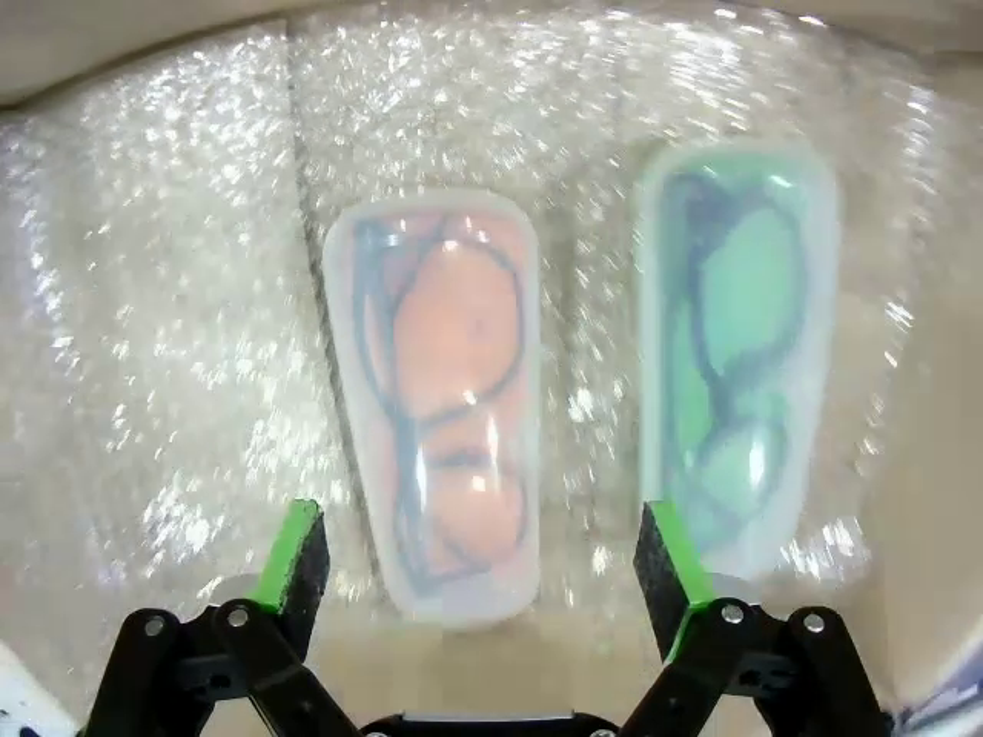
Prompt: If you measured from the camera, would the green case at (738, 370) or the pink case at (447, 446) be closer?
1. the green case 2. the pink case
Response: 1. the green case

Prompt: Judging from the image, how far is the pink case at (447, 446) from the green case at (738, 370)?
1. 21 cm 2. 92 cm 3. 10 cm 4. 44 cm
Response: 3. 10 cm

Prompt: I'm about to grab the pink case at (447, 446). How wide is it?
1. 7 cm 2. 3 cm
Response: 1. 7 cm

